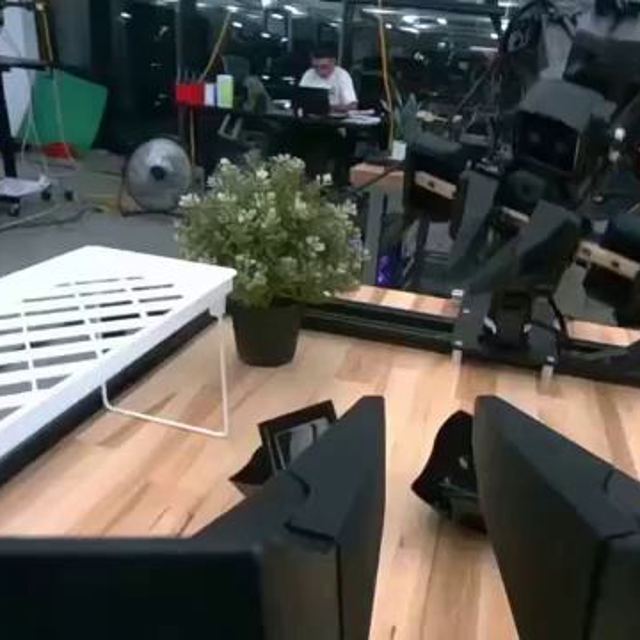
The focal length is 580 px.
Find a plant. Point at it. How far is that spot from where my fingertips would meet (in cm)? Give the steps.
Where the fingertips would meet: pixel (434, 427), depth ≈ 11.0 cm
Plant: pixel (264, 228), depth ≈ 51.7 cm
Ahead = object depth - fingertip depth = 51.7 - 11.0 = 40.7 cm
Right of the fingertips ≈ -11.5 cm
Down from the fingertips ≈ -10.7 cm
Distance = √(ahead² + right² + down²) = √(40.7² + (-11.5)² + (-10.7)²) = 43.6 cm
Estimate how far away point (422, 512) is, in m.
0.436
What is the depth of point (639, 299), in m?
0.397
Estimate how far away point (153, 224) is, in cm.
362.4
